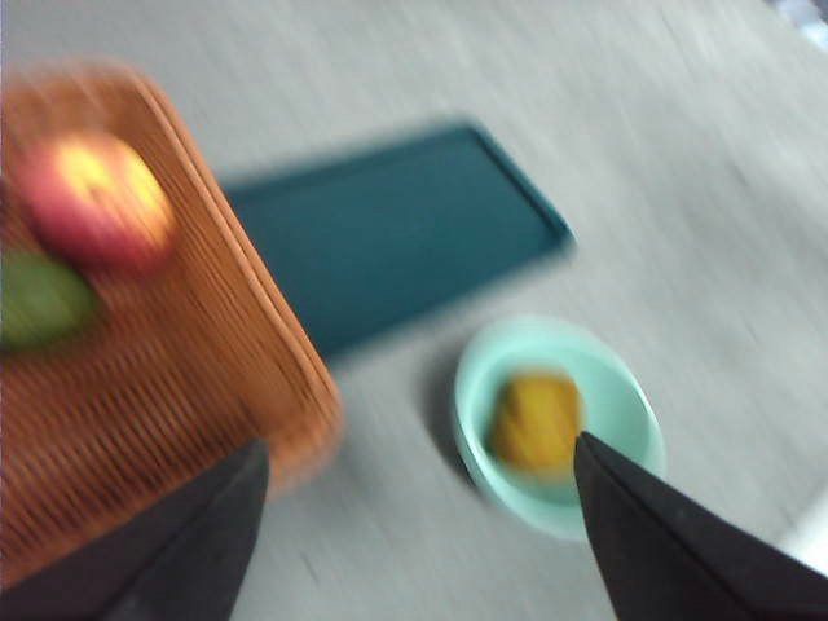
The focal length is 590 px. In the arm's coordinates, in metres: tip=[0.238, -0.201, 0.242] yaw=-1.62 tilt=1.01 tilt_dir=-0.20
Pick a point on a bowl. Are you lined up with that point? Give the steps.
Bowl: at (476, 388)
Going straight down, the gripper lands: below the picture
Offset right in the picture ≈ 0.076 m
Offset up in the picture ≈ 0.124 m
Picture right, in the arm's axes = (cos(yaw), sin(yaw)) = (cos(-1.62), sin(-1.62)) = (-0.049, -0.999)
Picture up, in the arm's axes = (-sin(yaw), cos(yaw)) = (0.999, -0.049)
Move = offset right * picture right + offset up * picture up = 0.076 * (-0.049, -0.999) + 0.124 * (0.999, -0.049) = (0.120, -0.082) m
Target = tip + move = (0.238, -0.201) + (0.120, -0.082) = (0.358, -0.283) m
Length of the move = sqrt(0.120^2 + (-0.082)^2) = 0.145 m
Lined up (within 0.02 m)? 0.145 >= 0.02, so no
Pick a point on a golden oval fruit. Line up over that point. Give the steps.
Golden oval fruit: at (533, 421)
Going straight down, the gripper lands: below the picture
Offset right in the picture ≈ 0.104 m
Offset up in the picture ≈ 0.100 m
Picture right, in the arm's axes = (cos(yaw), sin(yaw)) = (cos(-1.62), sin(-1.62)) = (-0.049, -0.999)
Picture up, in the arm's axes = (-sin(yaw), cos(yaw)) = (0.999, -0.049)
Move = offset right * picture right + offset up * picture up = 0.104 * (-0.049, -0.999) + 0.100 * (0.999, -0.049) = (0.095, -0.109) m
Target = tip + move = (0.238, -0.201) + (0.095, -0.109) = (0.333, -0.310) m
Length of the move = sqrt(0.095^2 + (-0.109)^2) = 0.145 m
Lined up before the move (within 0.02 m)? 0.145 >= 0.02, so no
